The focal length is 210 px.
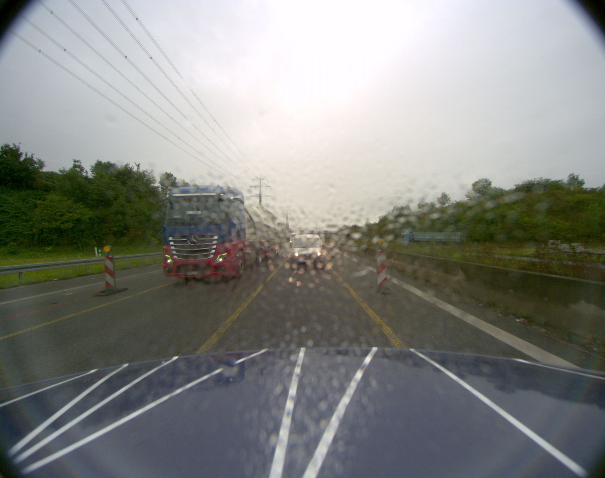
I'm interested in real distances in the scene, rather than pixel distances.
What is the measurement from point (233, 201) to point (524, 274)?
8290 millimetres

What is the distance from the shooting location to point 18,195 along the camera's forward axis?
93.0 ft

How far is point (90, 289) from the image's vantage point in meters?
7.91

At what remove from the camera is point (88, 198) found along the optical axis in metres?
31.3

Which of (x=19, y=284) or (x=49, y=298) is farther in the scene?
(x=19, y=284)

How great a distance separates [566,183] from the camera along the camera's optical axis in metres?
60.1

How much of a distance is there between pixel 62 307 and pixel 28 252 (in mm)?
30838

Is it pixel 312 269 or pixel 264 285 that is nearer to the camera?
pixel 264 285

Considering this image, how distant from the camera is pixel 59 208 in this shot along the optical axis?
2611 cm

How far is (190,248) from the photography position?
24.2ft

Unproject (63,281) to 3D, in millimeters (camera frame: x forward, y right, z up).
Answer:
(9449, -10682, -1767)

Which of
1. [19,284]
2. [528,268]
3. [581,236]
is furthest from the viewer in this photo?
[581,236]

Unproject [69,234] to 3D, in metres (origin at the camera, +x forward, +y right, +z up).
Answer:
(27.11, -29.84, 0.90)

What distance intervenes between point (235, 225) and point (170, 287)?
3275 mm

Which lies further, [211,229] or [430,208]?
[430,208]

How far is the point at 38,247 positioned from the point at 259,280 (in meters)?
34.0

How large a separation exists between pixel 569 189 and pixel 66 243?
103576 millimetres

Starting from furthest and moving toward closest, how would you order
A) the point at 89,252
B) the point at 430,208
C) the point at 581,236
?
the point at 430,208, the point at 581,236, the point at 89,252

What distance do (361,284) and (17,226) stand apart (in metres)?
40.5

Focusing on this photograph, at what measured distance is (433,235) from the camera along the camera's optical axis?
48844 millimetres

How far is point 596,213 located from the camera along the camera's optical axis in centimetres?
3957

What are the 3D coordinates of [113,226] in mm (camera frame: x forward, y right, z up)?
(30349, -27117, 2142)

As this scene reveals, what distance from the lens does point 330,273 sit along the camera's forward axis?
9.98m
